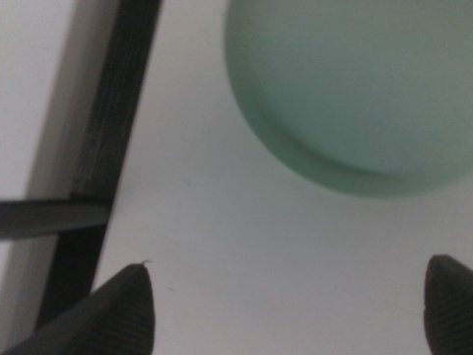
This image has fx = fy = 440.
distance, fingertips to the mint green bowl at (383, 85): 19.0 centimeters
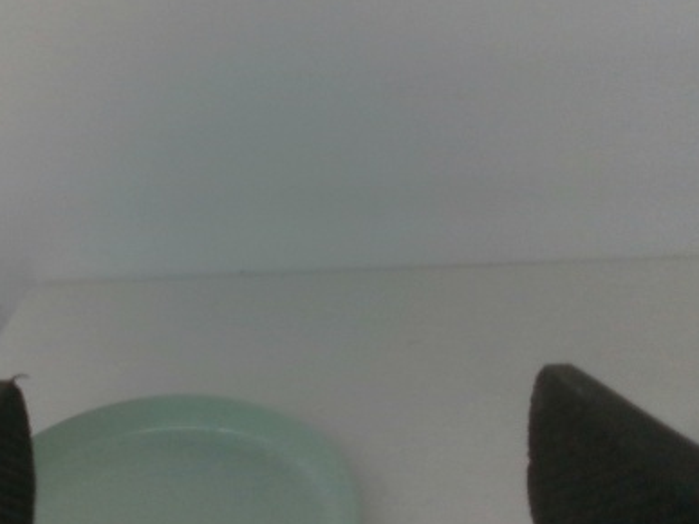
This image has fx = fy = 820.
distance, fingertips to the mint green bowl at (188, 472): 32.5 centimeters
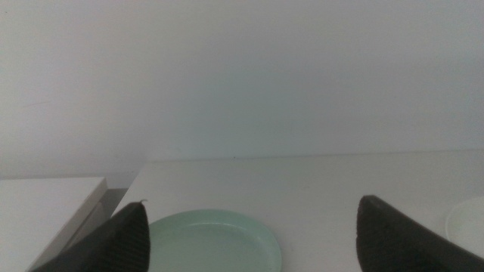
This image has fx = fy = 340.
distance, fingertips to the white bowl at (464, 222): 42.1 centimeters
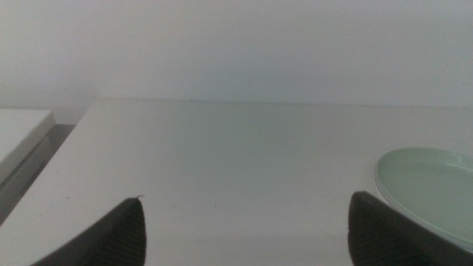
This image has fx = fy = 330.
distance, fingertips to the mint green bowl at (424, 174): 40.0 centimeters
